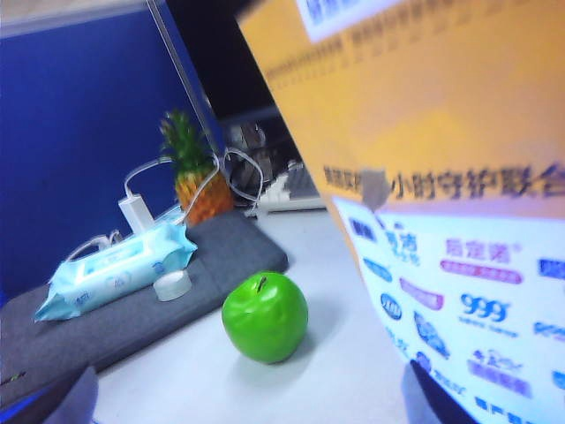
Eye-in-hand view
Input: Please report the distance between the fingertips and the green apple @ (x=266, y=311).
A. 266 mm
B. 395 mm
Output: A. 266 mm
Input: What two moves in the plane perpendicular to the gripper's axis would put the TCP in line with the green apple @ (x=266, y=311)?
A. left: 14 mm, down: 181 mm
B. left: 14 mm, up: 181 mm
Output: A. left: 14 mm, down: 181 mm
